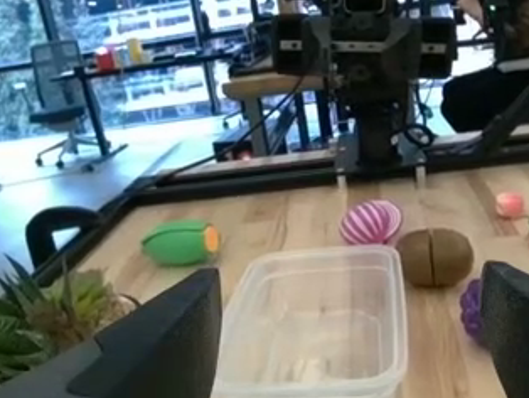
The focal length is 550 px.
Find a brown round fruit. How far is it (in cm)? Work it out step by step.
Pixel: (435, 250)
Opposite edges: (432, 230), (438, 287)
Apparent span = √((438 - 432)² + (287 - 230)²) = 57 px
Real span ≈ 4.8 cm
Depth = focal length · real span / apparent span = 550 · 4.8 / 57 = 46.3 cm
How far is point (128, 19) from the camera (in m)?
4.362
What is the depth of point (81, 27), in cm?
441.9
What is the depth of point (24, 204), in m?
3.862
